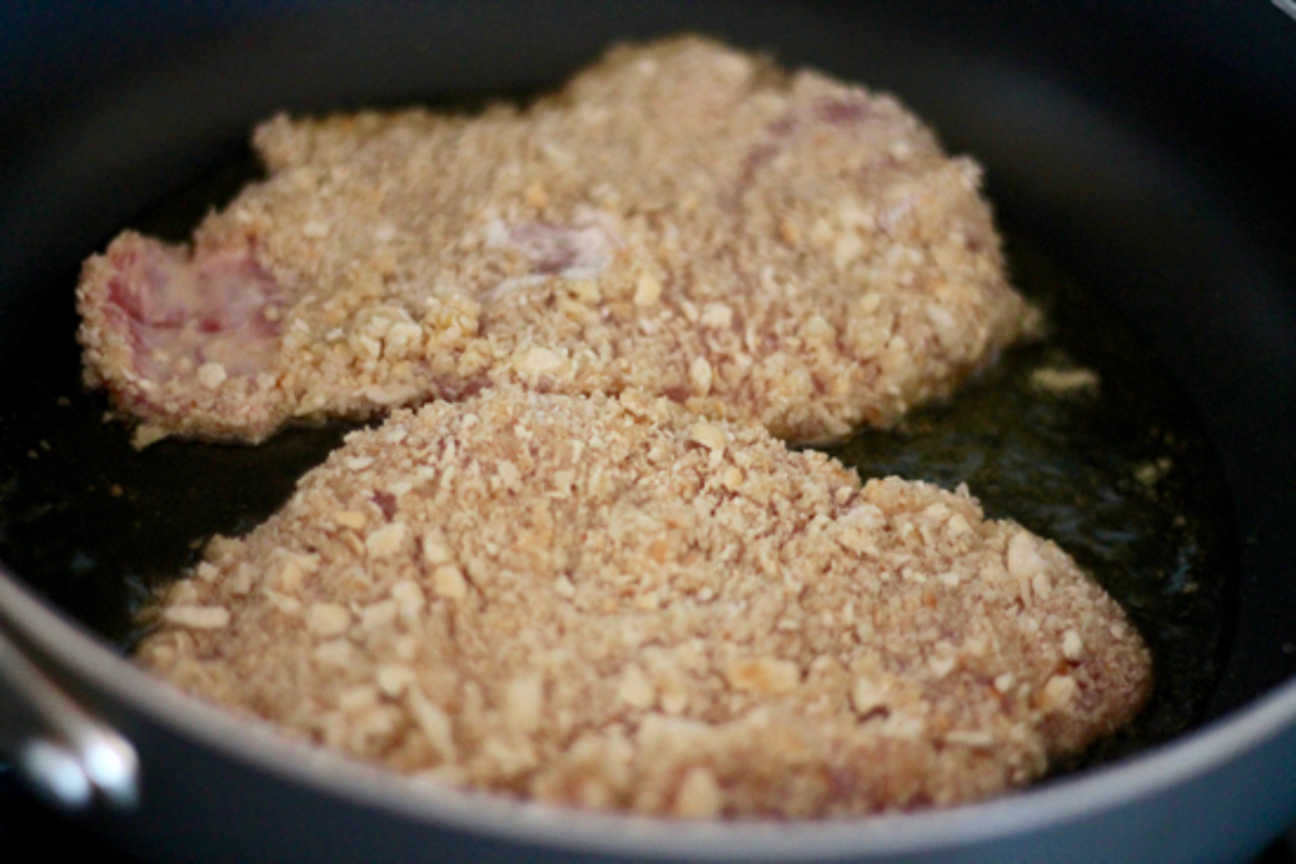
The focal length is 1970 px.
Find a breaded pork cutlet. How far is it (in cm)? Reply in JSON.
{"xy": [649, 615], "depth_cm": 28.3}
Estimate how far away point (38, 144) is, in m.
0.348
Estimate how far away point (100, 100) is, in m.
0.356
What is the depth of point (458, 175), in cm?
35.4
